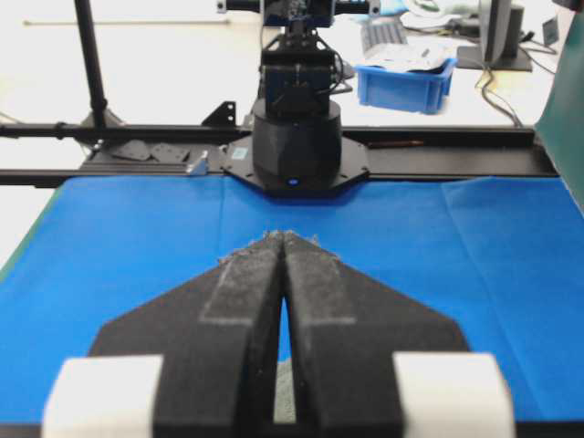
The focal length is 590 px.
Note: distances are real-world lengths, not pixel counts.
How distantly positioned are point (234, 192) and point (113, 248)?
0.568 ft

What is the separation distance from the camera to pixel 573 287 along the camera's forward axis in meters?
0.568

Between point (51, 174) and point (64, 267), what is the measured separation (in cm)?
22.8

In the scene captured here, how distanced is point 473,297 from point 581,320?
0.305 ft

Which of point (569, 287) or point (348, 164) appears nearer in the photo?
point (569, 287)

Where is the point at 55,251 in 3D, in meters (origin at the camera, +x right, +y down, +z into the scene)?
(-0.243, 0.025, 0.619)

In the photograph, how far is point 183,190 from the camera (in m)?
0.737

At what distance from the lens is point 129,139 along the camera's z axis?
2.910 ft

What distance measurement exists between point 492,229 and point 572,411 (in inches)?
10.73

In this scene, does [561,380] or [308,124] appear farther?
[308,124]

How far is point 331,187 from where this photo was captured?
73.4cm

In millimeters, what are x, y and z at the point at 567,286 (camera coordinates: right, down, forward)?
(268, 57, 570)

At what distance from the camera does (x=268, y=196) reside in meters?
0.730

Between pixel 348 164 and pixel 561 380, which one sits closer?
pixel 561 380

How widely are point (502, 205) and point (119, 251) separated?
1.461 feet

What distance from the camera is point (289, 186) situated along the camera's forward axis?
2.407 feet

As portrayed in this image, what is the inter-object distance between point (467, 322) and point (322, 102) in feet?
1.075

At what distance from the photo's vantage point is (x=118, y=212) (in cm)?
68.9

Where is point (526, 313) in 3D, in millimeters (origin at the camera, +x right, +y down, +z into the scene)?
(213, 77, 529)

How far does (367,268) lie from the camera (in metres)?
0.600

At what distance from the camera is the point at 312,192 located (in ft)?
2.399
